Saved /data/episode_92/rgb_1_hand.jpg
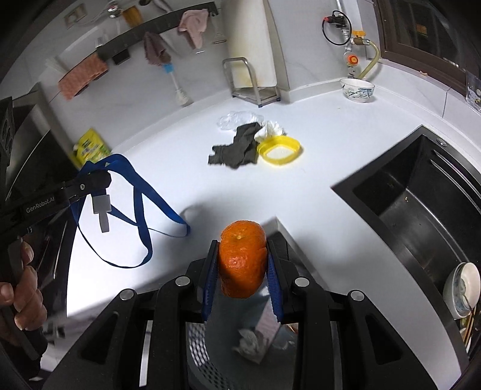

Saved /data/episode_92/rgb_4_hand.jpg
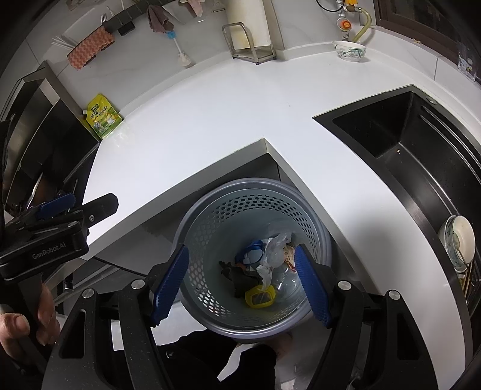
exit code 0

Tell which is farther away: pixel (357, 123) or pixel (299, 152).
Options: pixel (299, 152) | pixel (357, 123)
pixel (357, 123)
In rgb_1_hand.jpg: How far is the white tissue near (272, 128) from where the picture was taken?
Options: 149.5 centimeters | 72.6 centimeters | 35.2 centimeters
35.2 centimeters
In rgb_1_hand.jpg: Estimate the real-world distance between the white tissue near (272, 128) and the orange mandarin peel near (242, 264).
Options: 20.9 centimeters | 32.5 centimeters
32.5 centimeters
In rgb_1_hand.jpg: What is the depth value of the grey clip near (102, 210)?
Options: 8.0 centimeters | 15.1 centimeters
15.1 centimeters
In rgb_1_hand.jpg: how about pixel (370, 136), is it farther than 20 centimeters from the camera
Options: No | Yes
Yes
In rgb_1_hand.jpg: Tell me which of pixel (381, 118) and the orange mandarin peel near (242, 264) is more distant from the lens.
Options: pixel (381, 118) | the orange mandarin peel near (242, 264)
pixel (381, 118)
